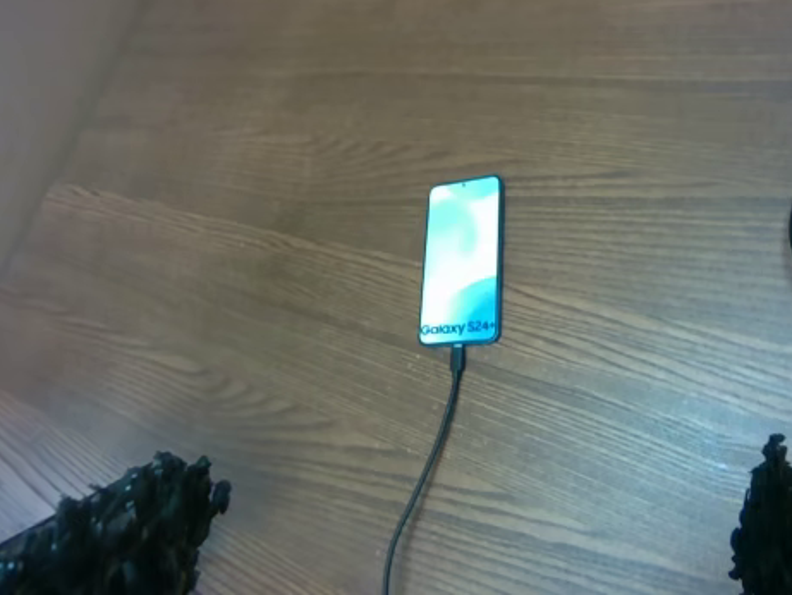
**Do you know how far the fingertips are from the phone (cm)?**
42.0 centimetres

